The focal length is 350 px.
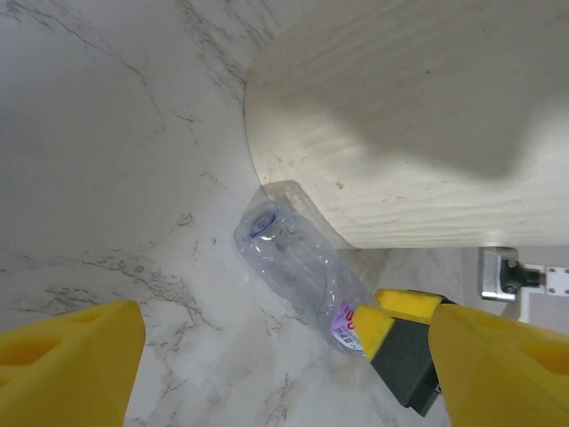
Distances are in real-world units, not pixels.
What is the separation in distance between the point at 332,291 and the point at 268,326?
66 mm

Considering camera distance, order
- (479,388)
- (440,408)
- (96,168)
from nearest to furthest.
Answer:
1. (479,388)
2. (96,168)
3. (440,408)

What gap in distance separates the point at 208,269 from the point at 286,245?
6.6cm

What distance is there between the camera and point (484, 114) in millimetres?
169

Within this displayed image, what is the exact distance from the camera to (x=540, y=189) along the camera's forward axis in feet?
0.570

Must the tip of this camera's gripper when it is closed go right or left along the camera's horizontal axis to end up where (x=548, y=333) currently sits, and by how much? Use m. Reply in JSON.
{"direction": "right", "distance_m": 0.056}

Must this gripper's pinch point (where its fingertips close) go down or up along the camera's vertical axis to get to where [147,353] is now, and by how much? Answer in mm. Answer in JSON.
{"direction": "down", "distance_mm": 51}

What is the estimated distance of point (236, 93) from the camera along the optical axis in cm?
28.3

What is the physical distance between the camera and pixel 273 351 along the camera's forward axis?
273 millimetres

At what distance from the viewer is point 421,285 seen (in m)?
0.526

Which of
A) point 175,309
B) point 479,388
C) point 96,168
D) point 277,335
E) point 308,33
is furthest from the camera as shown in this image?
point 277,335

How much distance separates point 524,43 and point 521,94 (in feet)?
0.071

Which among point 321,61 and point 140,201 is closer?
point 140,201

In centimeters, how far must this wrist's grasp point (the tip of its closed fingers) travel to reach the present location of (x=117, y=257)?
13.5

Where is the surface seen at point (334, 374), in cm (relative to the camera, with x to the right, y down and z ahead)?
(4.9, 15.4, 32.9)

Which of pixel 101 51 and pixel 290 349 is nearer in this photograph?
pixel 101 51

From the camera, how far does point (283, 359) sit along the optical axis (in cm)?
27.9

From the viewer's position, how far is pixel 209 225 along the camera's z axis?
0.801ft

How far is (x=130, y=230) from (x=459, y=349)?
0.584 ft

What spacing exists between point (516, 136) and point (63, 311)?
0.236 metres

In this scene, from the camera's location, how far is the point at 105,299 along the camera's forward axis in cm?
18.5

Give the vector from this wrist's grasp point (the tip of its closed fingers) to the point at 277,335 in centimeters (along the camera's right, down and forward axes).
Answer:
(-0.5, 7.0, 18.4)

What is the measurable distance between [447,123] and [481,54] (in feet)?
0.112

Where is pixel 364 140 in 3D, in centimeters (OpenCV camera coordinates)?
(5.0, -4.4, 21.5)

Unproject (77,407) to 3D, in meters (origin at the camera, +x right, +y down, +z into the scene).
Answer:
(-0.040, 0.038, 0.067)

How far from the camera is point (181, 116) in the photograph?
0.240m

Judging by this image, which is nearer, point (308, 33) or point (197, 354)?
point (197, 354)
